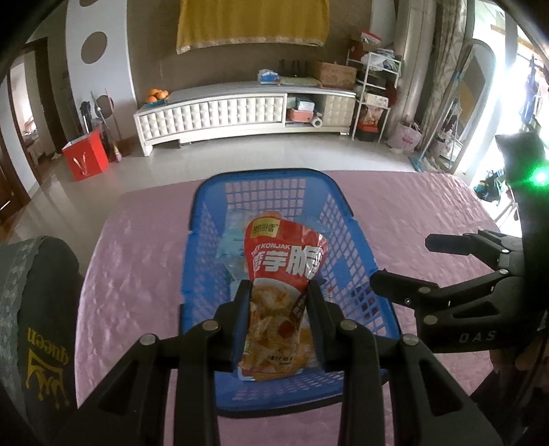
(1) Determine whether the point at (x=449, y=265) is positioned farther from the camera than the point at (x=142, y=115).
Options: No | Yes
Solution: No
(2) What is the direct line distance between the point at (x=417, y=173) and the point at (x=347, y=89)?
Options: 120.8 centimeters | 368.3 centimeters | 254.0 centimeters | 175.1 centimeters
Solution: 120.8 centimeters
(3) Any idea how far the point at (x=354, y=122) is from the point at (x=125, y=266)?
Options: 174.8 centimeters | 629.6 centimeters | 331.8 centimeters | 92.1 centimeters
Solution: 174.8 centimeters
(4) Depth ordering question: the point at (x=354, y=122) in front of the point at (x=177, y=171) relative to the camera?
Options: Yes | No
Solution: No
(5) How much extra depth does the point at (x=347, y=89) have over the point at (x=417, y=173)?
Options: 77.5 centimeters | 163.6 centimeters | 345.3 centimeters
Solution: 77.5 centimeters
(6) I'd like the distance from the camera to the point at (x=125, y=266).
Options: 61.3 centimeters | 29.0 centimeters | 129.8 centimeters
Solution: 29.0 centimeters
